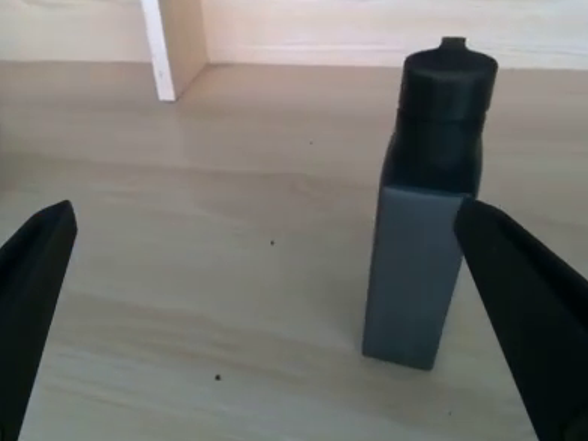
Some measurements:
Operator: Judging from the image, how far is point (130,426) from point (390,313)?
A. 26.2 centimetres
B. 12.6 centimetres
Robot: B.
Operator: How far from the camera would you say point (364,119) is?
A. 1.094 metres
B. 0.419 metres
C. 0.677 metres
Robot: B.
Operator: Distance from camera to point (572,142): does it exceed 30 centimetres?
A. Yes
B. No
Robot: A.
